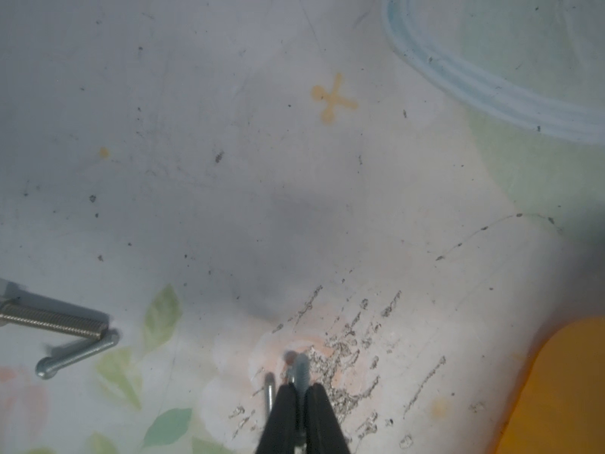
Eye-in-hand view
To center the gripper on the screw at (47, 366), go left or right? Left, as far as I can tell.
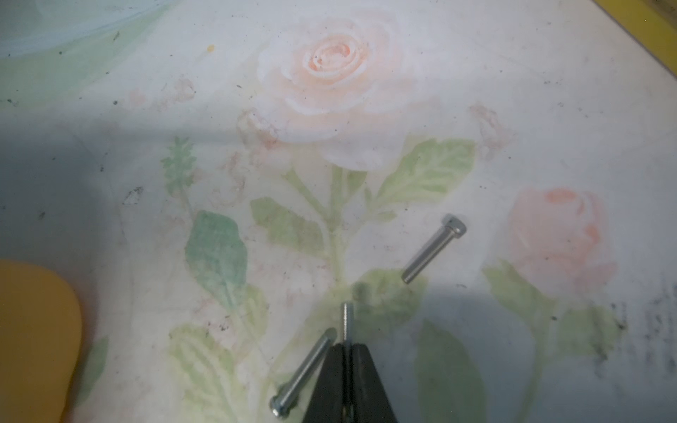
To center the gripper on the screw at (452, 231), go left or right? Right, as far as I can tell.
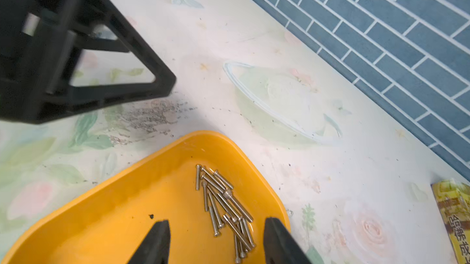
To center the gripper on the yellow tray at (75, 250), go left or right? Left, as far as I can tell.
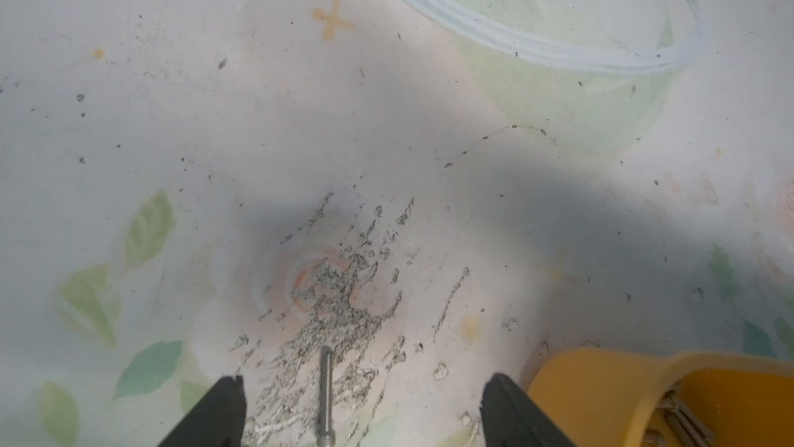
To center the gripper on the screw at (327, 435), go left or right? Left, as far as I can tell.
